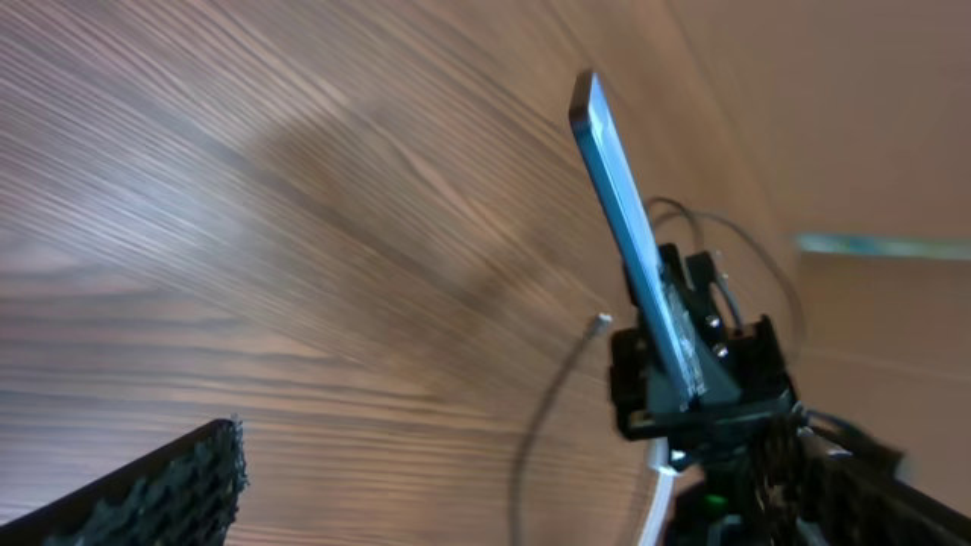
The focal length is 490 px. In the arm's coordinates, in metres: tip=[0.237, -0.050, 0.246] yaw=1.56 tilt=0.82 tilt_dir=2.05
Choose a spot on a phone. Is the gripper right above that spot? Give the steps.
Phone: at (662, 296)
Where the gripper would land: (177, 294)
Gap right in the picture ≈ 0.159 m
Gap up in the picture ≈ 0.009 m
Picture right, in the arm's axes = (cos(yaw), sin(yaw)) = (cos(1.56), sin(1.56)) = (0.011, 1.000)
Picture up, in the arm's axes = (-sin(yaw), cos(yaw)) = (-1.000, 0.011)
Move = gap right · picture right + gap up · picture up = 0.159 · (0.011, 1.000) + 0.009 · (-1.000, 0.011) = (-0.007, 0.159) m
New position = tip + move = (0.237, -0.050) + (-0.007, 0.159) = (0.230, 0.109) m
Distance to move = √((-0.007)² + 0.159²) = 0.159 m
Lined up (within 0.02 m)? 0.159 ≥ 0.02, so no
